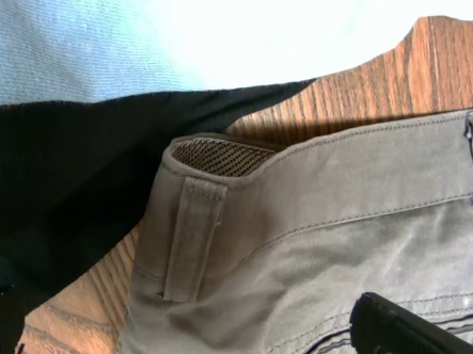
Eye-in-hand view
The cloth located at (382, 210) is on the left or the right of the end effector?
right
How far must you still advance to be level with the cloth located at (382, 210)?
2.3 inches
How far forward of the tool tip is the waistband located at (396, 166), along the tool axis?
2.6 inches
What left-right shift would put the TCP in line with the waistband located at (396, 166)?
right 3.5 inches
